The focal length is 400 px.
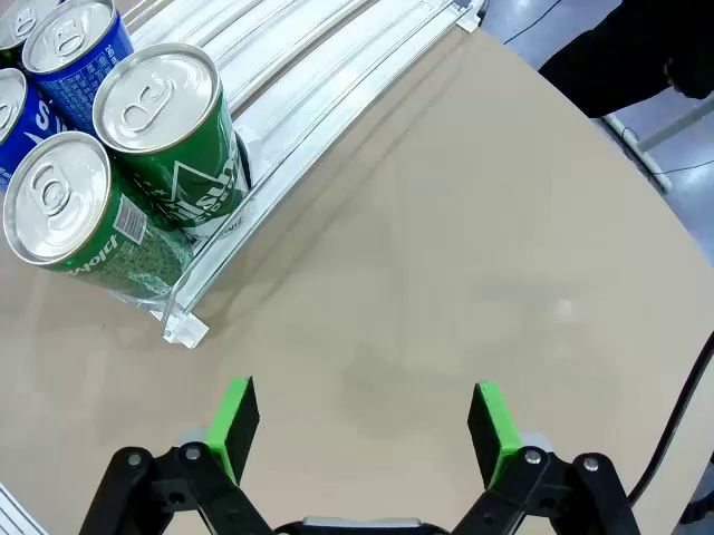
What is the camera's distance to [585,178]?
31.5 centimetres

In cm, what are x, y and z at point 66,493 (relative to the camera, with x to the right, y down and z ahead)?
(-22.0, 16.4, 21.6)

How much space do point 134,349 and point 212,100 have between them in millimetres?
188

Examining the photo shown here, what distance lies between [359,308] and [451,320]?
66 millimetres

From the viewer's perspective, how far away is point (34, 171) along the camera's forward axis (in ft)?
0.378

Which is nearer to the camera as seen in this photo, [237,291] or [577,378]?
[237,291]

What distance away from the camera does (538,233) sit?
0.298m

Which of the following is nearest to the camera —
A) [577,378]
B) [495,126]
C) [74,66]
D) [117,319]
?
[74,66]

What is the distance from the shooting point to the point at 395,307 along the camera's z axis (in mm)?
273

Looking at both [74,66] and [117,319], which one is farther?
[117,319]

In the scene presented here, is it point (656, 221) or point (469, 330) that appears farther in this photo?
point (656, 221)

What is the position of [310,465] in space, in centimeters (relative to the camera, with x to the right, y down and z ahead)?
(-3.0, 12.6, 24.9)

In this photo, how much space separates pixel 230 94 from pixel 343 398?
0.780 feet

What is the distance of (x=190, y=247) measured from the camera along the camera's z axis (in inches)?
9.51

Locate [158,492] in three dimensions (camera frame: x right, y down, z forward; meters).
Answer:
(-0.051, 0.056, 0.085)

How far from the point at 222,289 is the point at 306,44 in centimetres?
21.0

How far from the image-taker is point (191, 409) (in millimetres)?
243

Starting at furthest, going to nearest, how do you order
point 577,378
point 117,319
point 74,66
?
point 577,378
point 117,319
point 74,66

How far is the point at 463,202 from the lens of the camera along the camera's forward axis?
0.959ft

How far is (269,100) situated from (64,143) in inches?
7.33

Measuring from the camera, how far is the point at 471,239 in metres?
0.289

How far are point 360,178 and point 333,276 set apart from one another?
74 mm

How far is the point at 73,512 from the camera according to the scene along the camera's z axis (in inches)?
8.43
